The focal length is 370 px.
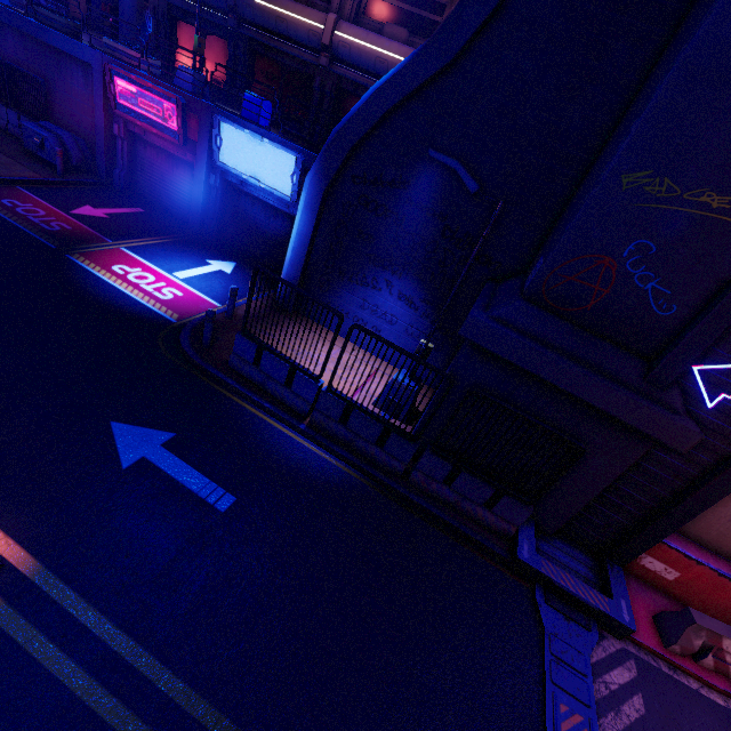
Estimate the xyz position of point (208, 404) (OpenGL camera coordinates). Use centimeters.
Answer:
(-360, -90, -838)

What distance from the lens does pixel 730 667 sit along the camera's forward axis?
7.15 metres

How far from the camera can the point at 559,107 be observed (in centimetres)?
809

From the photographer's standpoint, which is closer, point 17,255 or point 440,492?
point 440,492

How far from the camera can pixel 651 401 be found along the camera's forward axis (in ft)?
21.4

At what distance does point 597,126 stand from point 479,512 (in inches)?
347

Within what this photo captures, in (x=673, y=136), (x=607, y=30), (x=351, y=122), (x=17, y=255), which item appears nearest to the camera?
(x=673, y=136)

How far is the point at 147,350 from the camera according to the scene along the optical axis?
909 cm

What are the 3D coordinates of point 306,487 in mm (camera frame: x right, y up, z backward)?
(-1216, -2514, -7555)

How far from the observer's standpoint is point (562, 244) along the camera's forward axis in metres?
6.54

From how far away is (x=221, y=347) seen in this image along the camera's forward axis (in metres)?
9.87

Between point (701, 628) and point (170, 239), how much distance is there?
18888mm

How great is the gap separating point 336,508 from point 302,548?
3.62 feet

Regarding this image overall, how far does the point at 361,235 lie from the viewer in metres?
11.0

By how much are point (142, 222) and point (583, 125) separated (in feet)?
50.4

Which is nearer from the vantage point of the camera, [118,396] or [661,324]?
[661,324]

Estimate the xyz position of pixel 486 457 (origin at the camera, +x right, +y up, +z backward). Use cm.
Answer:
(250, -191, -758)

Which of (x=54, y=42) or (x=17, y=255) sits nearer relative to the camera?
(x=17, y=255)

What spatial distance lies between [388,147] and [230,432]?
828cm

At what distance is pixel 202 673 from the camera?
15.6 feet

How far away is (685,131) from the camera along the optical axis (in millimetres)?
5383

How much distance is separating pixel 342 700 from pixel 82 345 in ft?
28.7

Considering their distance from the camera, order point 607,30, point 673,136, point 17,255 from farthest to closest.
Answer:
point 17,255
point 607,30
point 673,136
